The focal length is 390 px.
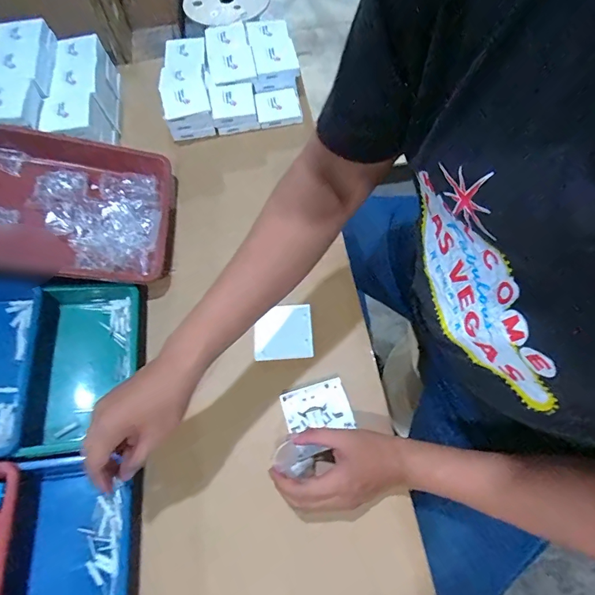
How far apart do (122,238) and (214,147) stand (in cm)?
28.9

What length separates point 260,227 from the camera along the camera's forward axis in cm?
42.8

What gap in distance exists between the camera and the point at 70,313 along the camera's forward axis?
23.40 inches

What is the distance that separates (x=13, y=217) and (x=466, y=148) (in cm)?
63.1

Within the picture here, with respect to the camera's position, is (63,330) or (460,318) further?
(63,330)

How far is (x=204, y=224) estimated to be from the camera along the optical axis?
68.5 centimetres

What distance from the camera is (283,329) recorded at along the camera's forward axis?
59.4 centimetres

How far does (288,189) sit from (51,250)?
1.344 ft

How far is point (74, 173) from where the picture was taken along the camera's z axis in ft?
2.19

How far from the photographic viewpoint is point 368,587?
510 millimetres

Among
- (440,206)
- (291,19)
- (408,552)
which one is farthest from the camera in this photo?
(291,19)

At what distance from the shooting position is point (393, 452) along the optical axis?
0.45 metres

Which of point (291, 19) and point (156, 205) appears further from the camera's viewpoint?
point (291, 19)

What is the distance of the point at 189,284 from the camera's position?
64.9 centimetres

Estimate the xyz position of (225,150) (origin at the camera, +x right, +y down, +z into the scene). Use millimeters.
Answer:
(-151, -308, 820)

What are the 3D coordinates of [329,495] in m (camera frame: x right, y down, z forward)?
(0.036, 0.217, 0.431)

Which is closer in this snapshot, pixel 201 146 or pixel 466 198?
pixel 466 198

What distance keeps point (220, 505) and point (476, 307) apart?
0.44 metres

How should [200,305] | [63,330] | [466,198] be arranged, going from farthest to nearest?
[63,330] → [200,305] → [466,198]

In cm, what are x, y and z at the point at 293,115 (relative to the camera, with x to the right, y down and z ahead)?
(-0.8, -37.2, 79.6)

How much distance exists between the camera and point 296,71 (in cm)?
79.4

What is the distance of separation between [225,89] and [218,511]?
743 mm

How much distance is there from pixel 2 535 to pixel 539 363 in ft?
1.87
